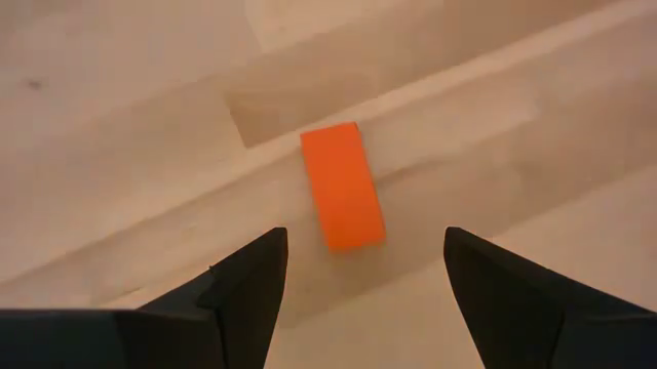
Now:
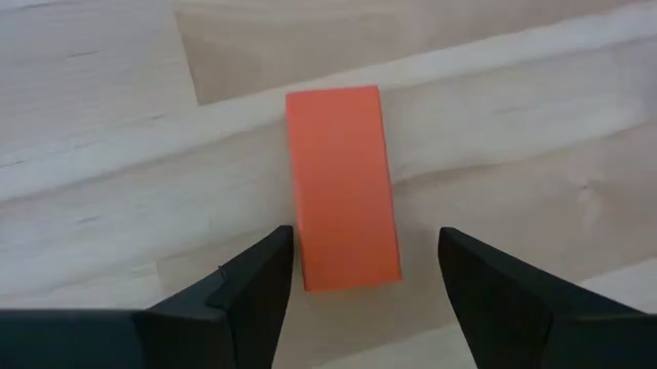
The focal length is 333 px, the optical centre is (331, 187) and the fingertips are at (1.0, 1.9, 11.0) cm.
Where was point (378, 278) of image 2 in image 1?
[370, 240]
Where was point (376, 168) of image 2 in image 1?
[362, 175]
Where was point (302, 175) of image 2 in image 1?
[315, 185]
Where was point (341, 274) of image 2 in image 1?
[348, 240]
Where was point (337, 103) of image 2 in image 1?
[332, 137]
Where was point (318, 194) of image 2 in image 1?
[328, 194]
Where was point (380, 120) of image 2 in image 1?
[360, 143]
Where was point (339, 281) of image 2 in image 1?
[347, 245]
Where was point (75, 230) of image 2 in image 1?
[179, 237]
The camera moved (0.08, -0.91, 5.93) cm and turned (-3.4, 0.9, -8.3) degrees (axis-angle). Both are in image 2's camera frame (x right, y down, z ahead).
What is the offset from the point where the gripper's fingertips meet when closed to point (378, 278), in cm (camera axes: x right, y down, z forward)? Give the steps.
Same point in image 1: (370, 240)
Lens distortion: small
Corrected for the turn = (370, 240) rotated by (3.4, -0.9, 8.3) degrees = (358, 225)
Disparity in y = 225 - 278 = -53 px
Pixels from centre = 225 - 187 = 38 px
Depth = (focal length * move down - pixels from centre * move ahead) / disparity = (333 * (-0.91) - 38 * 5.93) / (-53) = (-303.03 - 225.34) / (-53) = -528.37 / (-53) = 10.0 cm
Right of the camera = (x - centre x) * depth / focal length = (378 - 331) * 10.0 / 333 = 1.4 cm
Down from the camera = (y - centre y) * depth / focal length = (278 - 187) * 10.0 / 333 = 2.7 cm
From the fingertips = (right, down, depth) - fingertips = (1.4, 2.7, 10.0) - (1.0, 1.9, 11.0) = (0.4, 0.8, -1.0) cm
Between the fingers? yes
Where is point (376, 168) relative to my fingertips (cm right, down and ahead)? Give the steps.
Same point in image 1: (362, 175)
Lens distortion: small
Corrected for the turn = (362, 175) rotated by (3.4, -0.9, 8.3) degrees = (360, 159)
Disparity in x = 360 - 376 = -16 px
Pixels from centre = 360 - 331 = 29 px
Depth = (focal length * move right - pixels from centre * move ahead) / disparity = (333 * 0.08 - 29 * 5.93) / (-16) = (26.64 - 171.97) / (-16) = -145.33 / (-16) = 9.1 cm
Right of the camera = (x - centre x) * depth / focal length = (376 - 331) * 9.1 / 333 = 1.2 cm
Down from the camera = (y - centre y) * depth / focal length = (168 - 187) * 9.1 / 333 = -0.5 cm
From the fingertips = (right, down, depth) - fingertips = (1.2, -0.5, 9.1) - (1.0, 1.9, 11.0) = (0.2, -2.4, -1.9) cm
Between the fingers? no
